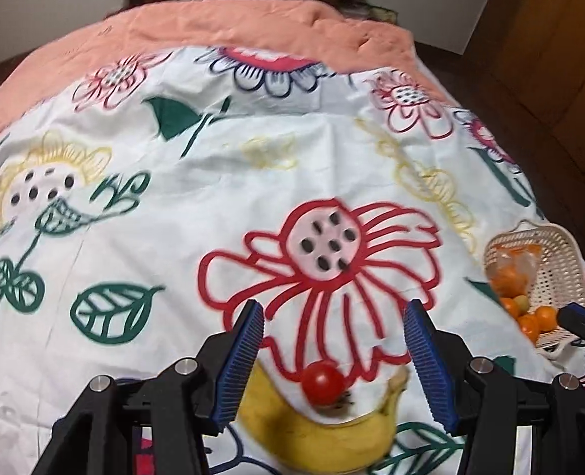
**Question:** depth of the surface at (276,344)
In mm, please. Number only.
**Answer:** 195

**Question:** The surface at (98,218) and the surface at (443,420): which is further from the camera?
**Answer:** surface at (98,218)

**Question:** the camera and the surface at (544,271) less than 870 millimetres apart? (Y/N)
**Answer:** Y

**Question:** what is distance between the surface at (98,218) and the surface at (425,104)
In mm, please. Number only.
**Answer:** 554

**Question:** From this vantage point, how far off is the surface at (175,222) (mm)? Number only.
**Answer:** 242

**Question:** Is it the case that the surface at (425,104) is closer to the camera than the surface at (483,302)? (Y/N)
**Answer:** N

